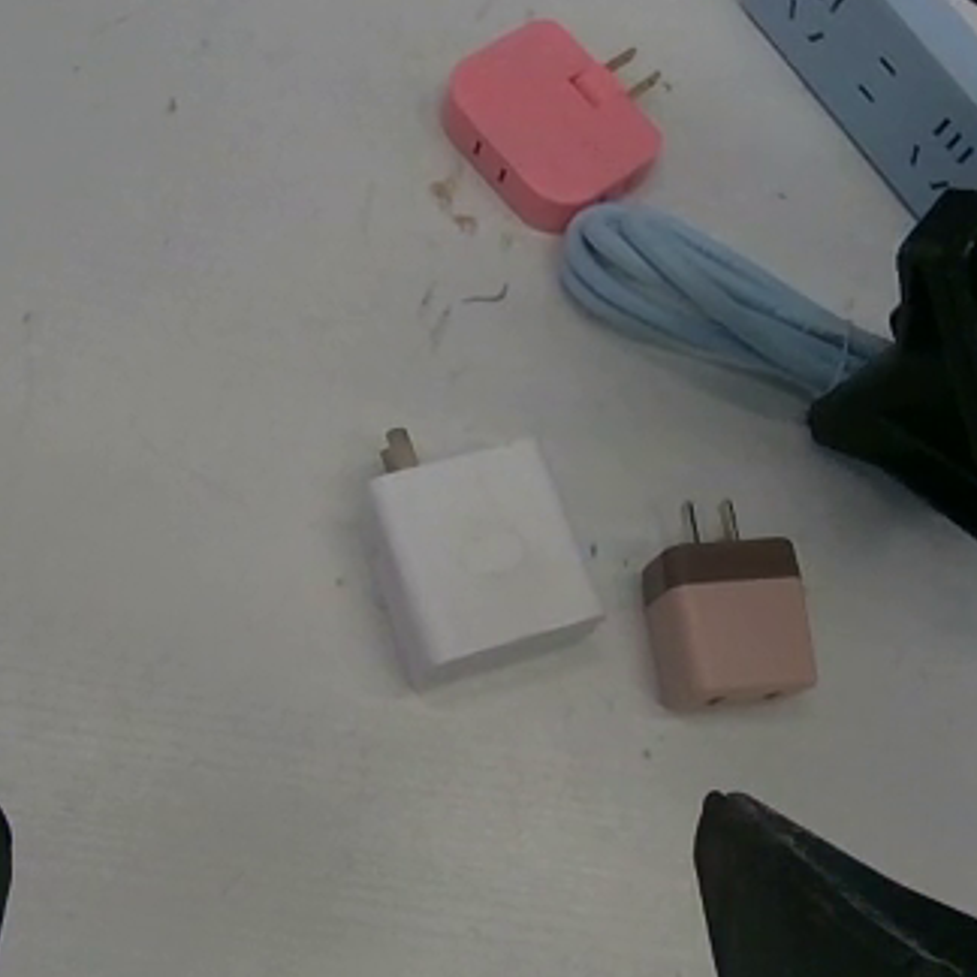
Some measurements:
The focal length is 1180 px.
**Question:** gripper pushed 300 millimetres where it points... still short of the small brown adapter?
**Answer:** no

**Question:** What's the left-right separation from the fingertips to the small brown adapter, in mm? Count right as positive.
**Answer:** 95

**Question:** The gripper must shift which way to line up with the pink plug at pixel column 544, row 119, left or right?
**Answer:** right

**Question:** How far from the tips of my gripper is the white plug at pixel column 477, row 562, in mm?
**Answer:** 175

